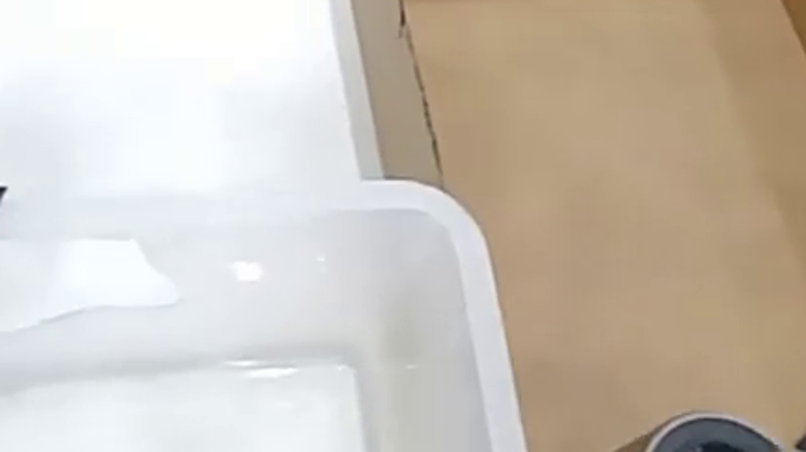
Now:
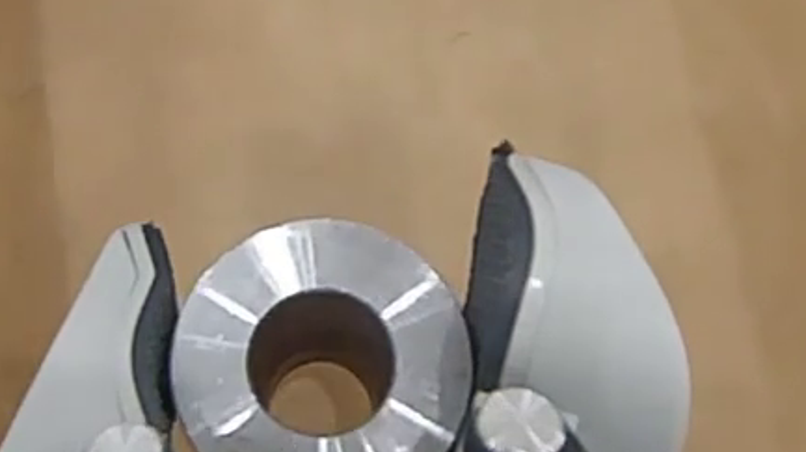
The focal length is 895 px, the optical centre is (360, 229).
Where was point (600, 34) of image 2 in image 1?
[708, 132]
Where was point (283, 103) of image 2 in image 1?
[552, 154]
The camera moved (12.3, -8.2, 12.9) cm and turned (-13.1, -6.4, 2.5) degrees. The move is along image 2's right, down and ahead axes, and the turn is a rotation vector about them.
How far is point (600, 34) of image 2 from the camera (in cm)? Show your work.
Match in image 1: (708, 132)
Lens distortion: small
Without the rotation = (708, 132) rotated by (13.1, 6.4, -2.5) degrees = (844, -115)
Shift in x = 844 - 600 = 244 px
Pixels from centre = 844 - 360 = 484 px
Depth = (focal length * move right - pixels from centre * move ahead) / shift = (895 * 12.3 - 484 * 12.9) / 244 = (11008.5 - 6243.6) / 244 = 4764.9 / 244 = 19.5 cm
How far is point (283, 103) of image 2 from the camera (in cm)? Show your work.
Match in image 1: (552, 154)
Lens distortion: small
Without the rotation = (552, 154) rotated by (13.1, 6.4, -2.5) degrees = (664, -78)
Shift in x = 664 - 283 = 381 px
Pixels from centre = 664 - 360 = 304 px
Depth = (focal length * move right - pixels from centre * move ahead) / shift = (895 * 12.3 - 304 * 12.9) / 381 = (11008.5 - 3921.6) / 381 = 7086.9 / 381 = 18.6 cm
